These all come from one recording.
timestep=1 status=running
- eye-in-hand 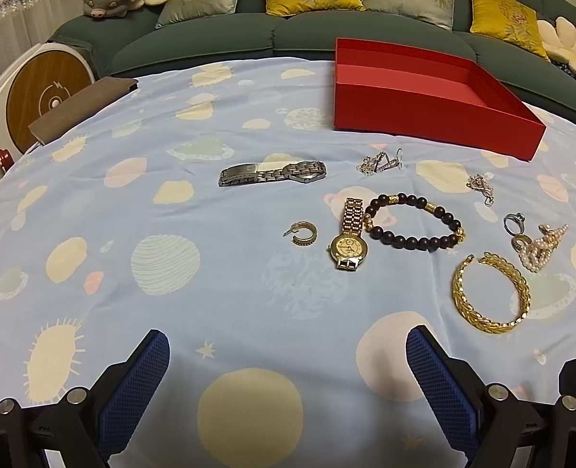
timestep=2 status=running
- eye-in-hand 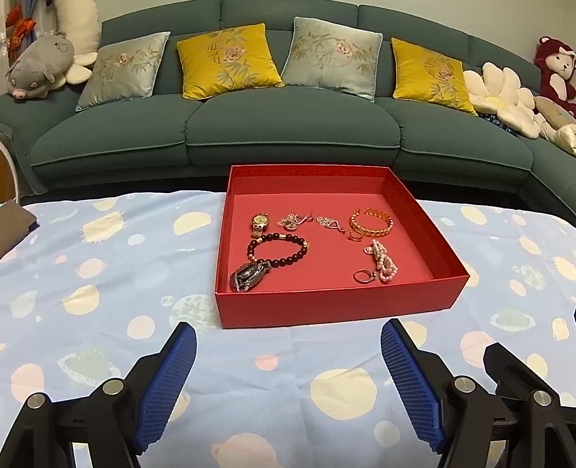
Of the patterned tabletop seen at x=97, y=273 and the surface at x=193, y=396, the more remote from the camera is the patterned tabletop seen at x=97, y=273.
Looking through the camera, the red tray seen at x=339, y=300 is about 24.5 cm away.
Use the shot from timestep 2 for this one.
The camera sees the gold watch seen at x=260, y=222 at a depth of 36.5 cm.
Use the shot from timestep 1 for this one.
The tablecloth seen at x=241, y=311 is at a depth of 15.8 cm.
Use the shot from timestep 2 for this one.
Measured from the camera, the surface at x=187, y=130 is 87.5 cm away.
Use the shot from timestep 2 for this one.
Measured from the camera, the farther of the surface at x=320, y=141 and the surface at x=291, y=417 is the surface at x=320, y=141.
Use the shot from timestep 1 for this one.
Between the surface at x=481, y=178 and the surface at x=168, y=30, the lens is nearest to the surface at x=481, y=178.
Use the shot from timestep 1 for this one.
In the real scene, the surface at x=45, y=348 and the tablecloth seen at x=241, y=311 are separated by 14.2 cm, point to point.
